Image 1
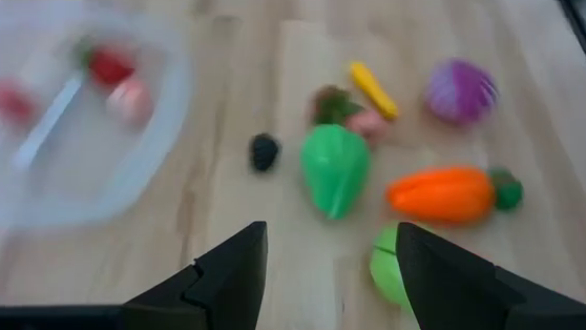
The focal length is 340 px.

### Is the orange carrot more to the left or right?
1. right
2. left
1

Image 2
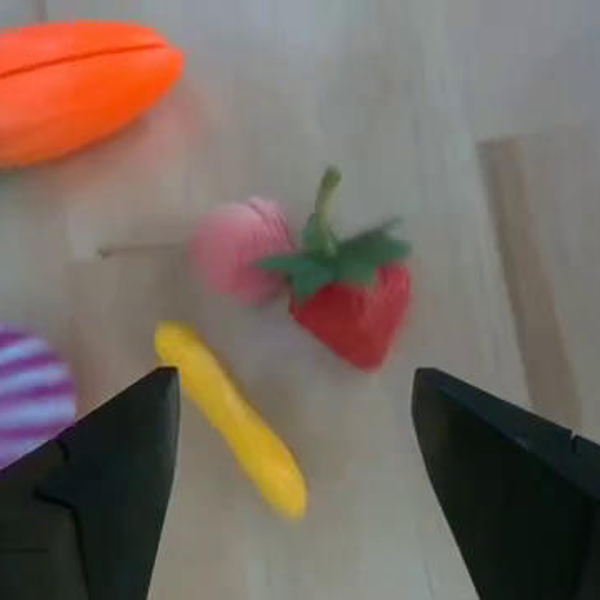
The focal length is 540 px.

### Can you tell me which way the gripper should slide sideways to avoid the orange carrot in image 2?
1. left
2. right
2

